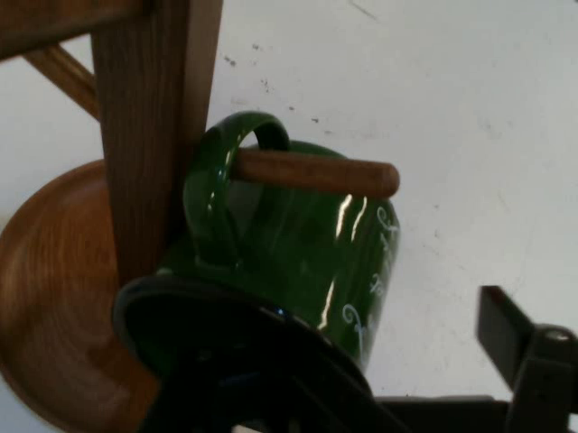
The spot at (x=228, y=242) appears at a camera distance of 6.1 inches.
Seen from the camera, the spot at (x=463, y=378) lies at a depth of 11.7 inches.
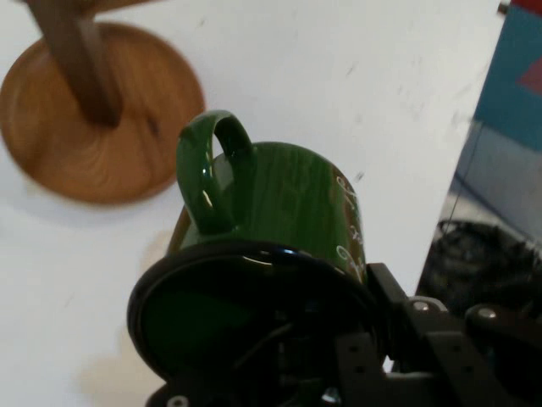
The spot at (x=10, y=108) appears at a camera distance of 15.1 inches.
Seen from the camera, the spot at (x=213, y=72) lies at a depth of 16.5 inches.
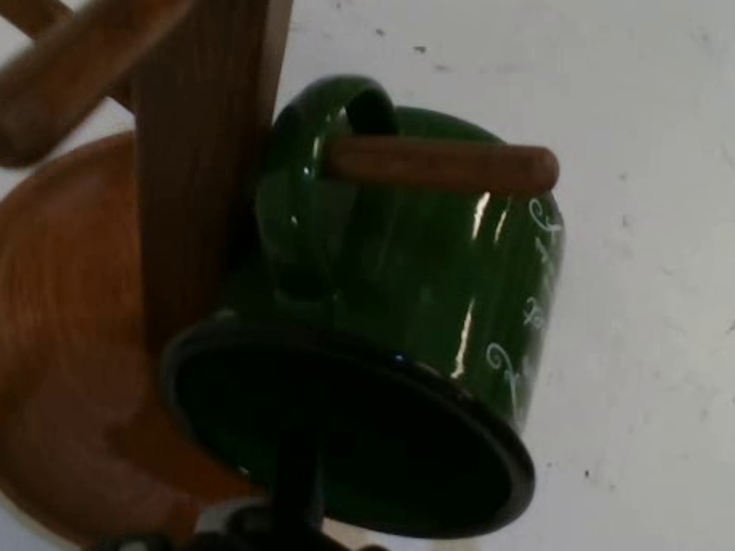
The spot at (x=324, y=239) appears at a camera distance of 7.7 inches.
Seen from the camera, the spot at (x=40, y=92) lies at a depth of 3.8 inches.
